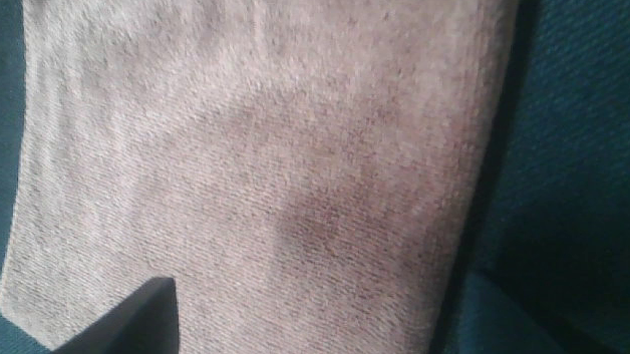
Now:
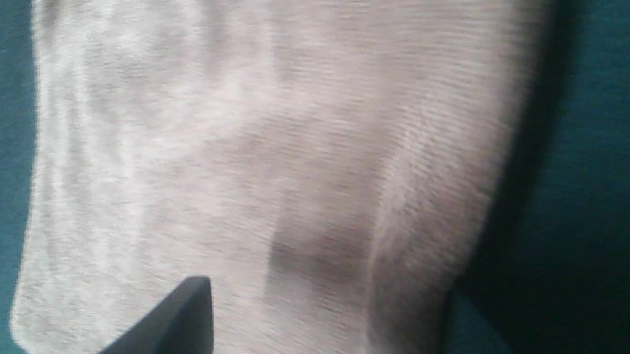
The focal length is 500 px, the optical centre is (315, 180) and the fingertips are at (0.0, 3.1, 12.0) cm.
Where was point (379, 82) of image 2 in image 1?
[368, 56]
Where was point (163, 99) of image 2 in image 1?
[156, 74]
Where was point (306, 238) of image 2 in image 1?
[297, 200]
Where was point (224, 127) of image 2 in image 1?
[216, 100]
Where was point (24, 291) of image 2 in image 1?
[12, 264]
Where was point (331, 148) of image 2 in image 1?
[320, 118]
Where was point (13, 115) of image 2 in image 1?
out of view
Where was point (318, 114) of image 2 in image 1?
[308, 87]
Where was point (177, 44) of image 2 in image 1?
[171, 21]
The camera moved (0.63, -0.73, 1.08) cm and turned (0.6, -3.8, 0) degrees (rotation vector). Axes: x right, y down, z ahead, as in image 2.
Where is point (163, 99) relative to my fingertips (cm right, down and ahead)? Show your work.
Same point in image 1: (156, 74)
Lens distortion: small
With the camera's turn undone = (156, 74) rotated by (-0.6, 3.8, 0) degrees = (192, 81)
Parallax in x = 192 - 163 = 29 px
Pixels from centre = 192 - 315 = -123 px
Depth = (focal length * move right - pixels from centre * move ahead) / parallax = (500 * 0.63 - (-123) * 1.08) / 29 = (315 - (-132.84)) / 29 = 447.84 / 29 = 15.4 cm
Right of the camera = (x - centre x) * depth / focal length = (163 - 315) * 15.4 / 500 = -4.7 cm
Down from the camera = (y - centre y) * depth / focal length = (99 - 180) * 15.4 / 500 = -2.5 cm
Offset = (right, down, depth) - fingertips = (-4.7, -2.5, 15.4) - (0.0, 3.1, 12.0) = (-4.7, -5.6, 3.4) cm
Between the fingers? no
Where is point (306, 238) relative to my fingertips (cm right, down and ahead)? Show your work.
Same point in image 1: (297, 200)
Lens distortion: small
With the camera's turn undone = (297, 200) rotated by (-0.6, 3.8, 0) degrees = (330, 205)
Parallax in y = 205 - 238 = -33 px
Pixels from centre = 205 - 180 = 25 px
Depth = (focal length * move down - pixels from centre * move ahead) / parallax = (500 * (-0.73) - 25 * 1.08) / (-33) = (-365 - 27) / (-33) = -392 / (-33) = 11.9 cm
Right of the camera = (x - centre x) * depth / focal length = (306 - 315) * 11.9 / 500 = -0.2 cm
Down from the camera = (y - centre y) * depth / focal length = (238 - 180) * 11.9 / 500 = 1.4 cm
Offset = (right, down, depth) - fingertips = (-0.2, 1.4, 11.9) - (0.0, 3.1, 12.0) = (-0.2, -1.7, -0.1) cm
Between the fingers? maybe
